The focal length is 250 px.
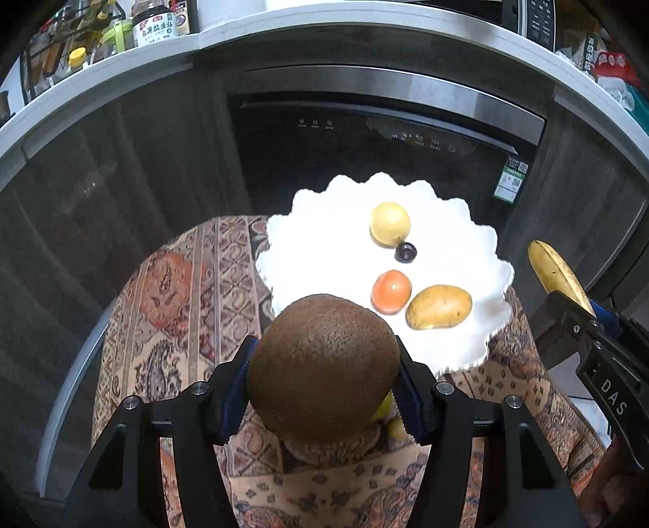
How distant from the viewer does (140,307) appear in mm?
288

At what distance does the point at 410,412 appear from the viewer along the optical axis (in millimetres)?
73

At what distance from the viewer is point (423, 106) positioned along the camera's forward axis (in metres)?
0.301

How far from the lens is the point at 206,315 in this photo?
0.927 ft

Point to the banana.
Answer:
(558, 274)

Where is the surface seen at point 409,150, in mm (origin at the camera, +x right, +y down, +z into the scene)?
(153, -215, 371)

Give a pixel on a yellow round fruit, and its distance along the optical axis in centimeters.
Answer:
(390, 223), 29.9 centimeters

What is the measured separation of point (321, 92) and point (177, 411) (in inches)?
18.12

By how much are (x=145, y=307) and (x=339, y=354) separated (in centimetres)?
33.0

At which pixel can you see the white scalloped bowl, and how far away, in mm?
(321, 228), 323 mm

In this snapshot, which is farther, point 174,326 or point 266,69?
point 266,69

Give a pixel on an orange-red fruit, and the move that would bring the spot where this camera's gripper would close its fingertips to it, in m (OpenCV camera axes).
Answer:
[390,291], offset (0.072, -0.020, 0.117)

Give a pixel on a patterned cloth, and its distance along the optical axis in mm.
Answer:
(183,293), 304 mm

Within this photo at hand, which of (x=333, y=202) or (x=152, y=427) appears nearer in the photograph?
(x=152, y=427)

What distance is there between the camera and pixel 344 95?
33.7 cm

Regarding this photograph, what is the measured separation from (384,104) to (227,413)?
17.11 inches

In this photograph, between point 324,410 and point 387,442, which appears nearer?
point 324,410

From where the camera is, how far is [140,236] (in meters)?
0.386

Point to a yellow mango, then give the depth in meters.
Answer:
(439,307), 0.235 meters

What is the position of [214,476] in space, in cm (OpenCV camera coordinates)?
(-2.6, 4.9, 4.2)

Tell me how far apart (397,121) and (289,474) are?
0.490 m

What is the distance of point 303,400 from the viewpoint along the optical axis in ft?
0.247

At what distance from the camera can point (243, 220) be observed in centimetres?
39.1
